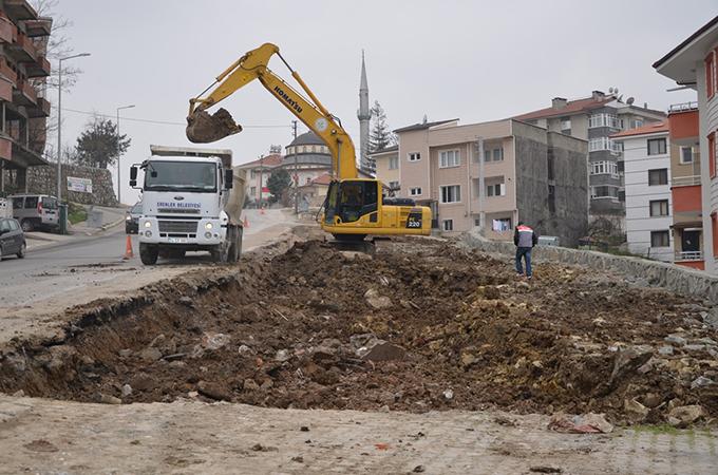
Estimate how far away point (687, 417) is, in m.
7.66
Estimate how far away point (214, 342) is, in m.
11.55
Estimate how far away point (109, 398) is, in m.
8.28
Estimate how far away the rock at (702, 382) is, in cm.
832.8
